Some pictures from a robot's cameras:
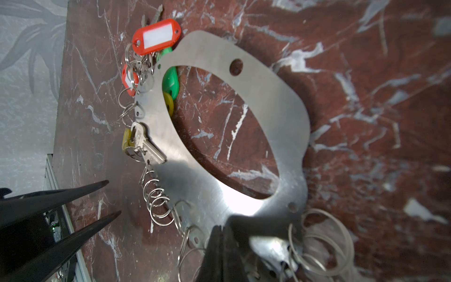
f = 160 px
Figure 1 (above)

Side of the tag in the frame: left.
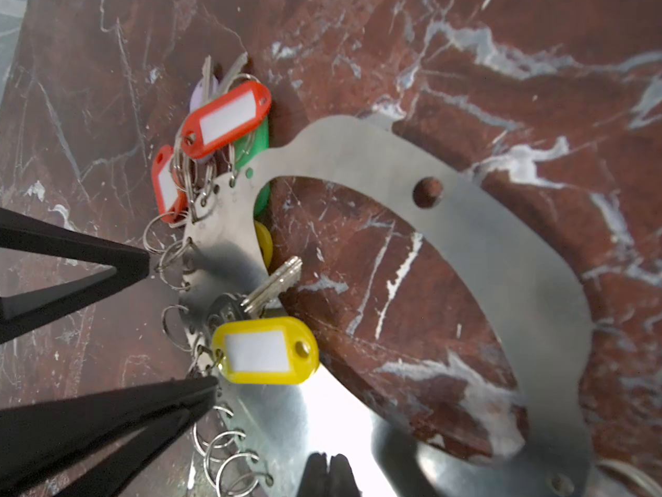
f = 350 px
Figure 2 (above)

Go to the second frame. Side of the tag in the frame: left.
